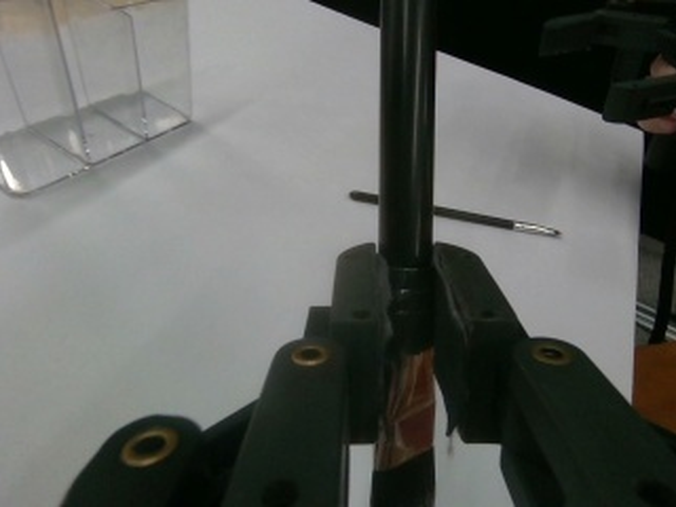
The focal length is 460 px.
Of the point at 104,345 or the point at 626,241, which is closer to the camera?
the point at 104,345

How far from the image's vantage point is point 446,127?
0.393 meters

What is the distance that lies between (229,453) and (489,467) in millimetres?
162

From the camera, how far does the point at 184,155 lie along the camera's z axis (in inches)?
11.97

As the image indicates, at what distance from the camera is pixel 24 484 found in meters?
0.162

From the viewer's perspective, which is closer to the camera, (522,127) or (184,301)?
(184,301)

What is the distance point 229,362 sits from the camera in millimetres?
207

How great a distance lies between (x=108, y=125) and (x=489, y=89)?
1.179 ft

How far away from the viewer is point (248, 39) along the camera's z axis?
44.4 centimetres

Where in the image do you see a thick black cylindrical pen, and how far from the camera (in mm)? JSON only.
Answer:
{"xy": [406, 136], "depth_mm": 81}

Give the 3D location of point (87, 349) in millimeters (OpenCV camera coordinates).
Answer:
(-107, 41, 200)

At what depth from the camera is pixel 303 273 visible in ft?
0.822

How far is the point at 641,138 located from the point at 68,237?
0.513 meters

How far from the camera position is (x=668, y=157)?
325 mm

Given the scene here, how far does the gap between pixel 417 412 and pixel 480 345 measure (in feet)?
0.092

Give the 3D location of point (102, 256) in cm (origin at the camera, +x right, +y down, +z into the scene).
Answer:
(-11.8, 0.2, 23.6)

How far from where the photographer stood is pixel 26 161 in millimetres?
246

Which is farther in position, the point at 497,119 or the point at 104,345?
the point at 497,119
